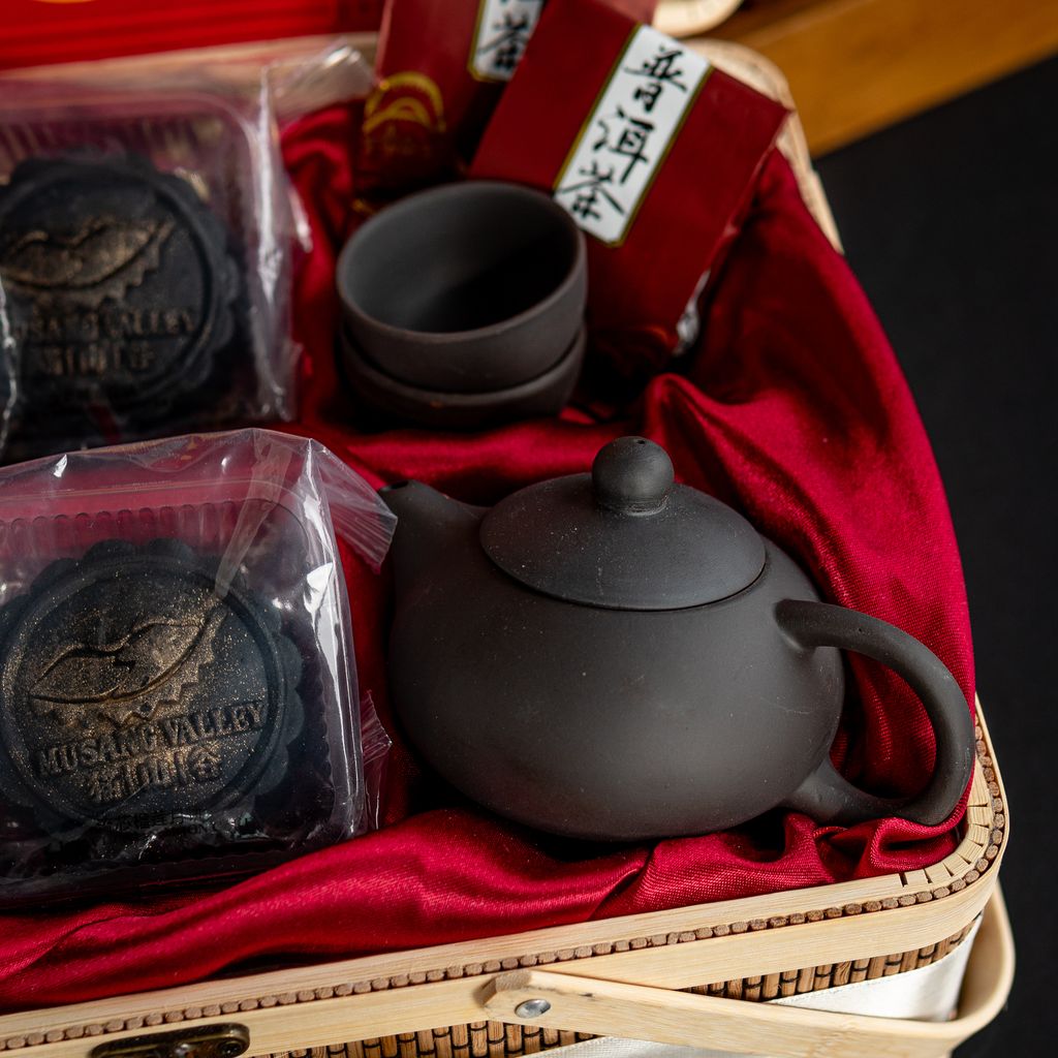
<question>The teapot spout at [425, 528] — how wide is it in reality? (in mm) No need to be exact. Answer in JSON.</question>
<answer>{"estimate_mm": 22}</answer>
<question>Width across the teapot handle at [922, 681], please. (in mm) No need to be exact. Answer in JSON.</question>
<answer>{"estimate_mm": 45}</answer>
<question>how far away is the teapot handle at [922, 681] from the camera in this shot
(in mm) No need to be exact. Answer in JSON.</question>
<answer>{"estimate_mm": 353}</answer>
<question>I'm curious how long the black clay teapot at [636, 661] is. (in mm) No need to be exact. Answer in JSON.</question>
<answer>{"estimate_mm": 129}</answer>
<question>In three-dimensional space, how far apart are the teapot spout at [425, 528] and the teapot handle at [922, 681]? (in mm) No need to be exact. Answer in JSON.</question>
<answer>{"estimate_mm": 120}</answer>
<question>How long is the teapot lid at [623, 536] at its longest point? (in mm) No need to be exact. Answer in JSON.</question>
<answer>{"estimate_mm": 61}</answer>
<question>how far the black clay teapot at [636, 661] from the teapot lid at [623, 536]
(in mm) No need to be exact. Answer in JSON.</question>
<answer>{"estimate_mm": 28}</answer>
